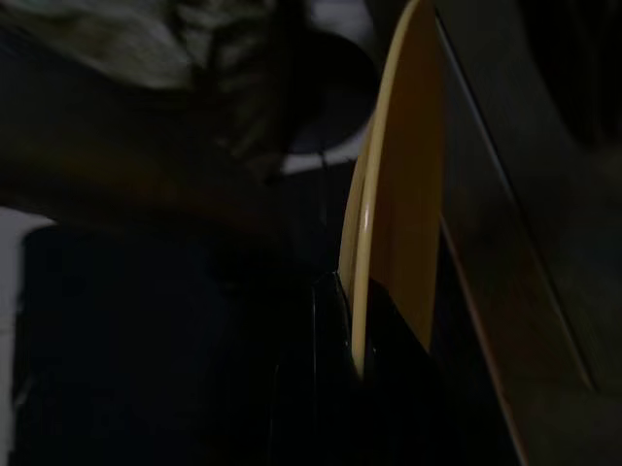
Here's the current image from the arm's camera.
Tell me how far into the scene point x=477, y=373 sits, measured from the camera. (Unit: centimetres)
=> 69.9 cm
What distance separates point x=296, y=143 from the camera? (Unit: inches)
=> 34.8 in
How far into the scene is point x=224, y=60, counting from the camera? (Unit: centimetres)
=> 59.4 cm
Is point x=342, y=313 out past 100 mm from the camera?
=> no
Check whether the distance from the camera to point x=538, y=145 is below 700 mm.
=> yes
